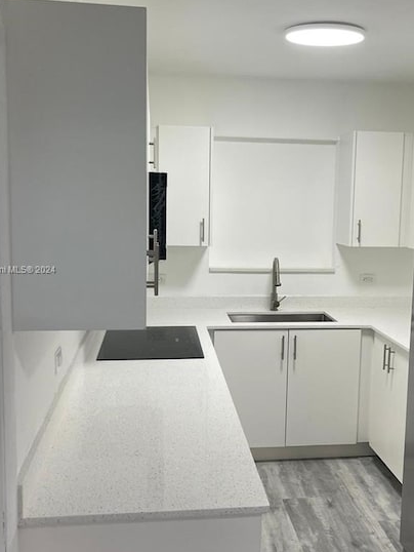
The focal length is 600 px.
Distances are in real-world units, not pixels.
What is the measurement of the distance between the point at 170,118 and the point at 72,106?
8.46 feet

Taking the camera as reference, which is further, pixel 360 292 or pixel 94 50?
pixel 360 292

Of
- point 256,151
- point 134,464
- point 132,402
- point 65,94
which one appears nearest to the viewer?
point 65,94

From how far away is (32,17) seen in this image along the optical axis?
1.52 meters

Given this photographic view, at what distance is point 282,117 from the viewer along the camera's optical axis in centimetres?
417

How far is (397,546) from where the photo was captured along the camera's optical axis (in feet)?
9.50

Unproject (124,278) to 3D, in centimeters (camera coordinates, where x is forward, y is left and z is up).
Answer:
(166, 22, -1)

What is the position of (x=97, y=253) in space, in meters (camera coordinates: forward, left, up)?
(1.64, 0.29, 0.06)

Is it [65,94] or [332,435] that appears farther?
[332,435]

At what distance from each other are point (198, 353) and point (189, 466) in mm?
1261

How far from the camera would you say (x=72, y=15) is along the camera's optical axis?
155 cm

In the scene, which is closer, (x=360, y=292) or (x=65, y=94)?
(x=65, y=94)

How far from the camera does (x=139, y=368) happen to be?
2.93 metres

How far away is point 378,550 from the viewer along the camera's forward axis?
2859mm

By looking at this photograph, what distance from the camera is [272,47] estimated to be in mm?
3231

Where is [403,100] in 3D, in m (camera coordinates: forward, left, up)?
(4.20, -1.40, 1.25)

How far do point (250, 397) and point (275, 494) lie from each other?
60 centimetres

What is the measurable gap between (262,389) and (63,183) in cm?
248

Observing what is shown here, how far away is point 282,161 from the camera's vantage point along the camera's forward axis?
428 cm

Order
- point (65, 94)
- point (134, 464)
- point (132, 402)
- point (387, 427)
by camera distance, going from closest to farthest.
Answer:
point (65, 94) < point (134, 464) < point (132, 402) < point (387, 427)

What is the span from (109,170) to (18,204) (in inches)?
9.6

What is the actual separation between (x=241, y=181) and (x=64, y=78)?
2.79 m

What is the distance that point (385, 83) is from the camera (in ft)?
13.6
